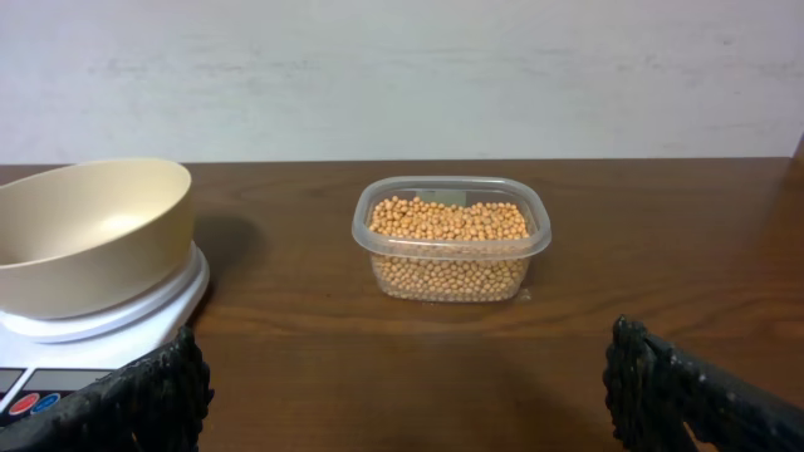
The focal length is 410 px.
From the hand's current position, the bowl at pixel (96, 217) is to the left.
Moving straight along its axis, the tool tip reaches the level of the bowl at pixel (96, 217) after 11 inches.
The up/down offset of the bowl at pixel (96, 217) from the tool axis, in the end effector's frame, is 3 inches down.
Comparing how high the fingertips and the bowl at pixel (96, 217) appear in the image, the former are lower.
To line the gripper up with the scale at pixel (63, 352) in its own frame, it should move 9 inches to the left and 5 inches down.
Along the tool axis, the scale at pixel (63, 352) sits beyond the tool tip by 6 inches.
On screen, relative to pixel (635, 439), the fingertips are higher.
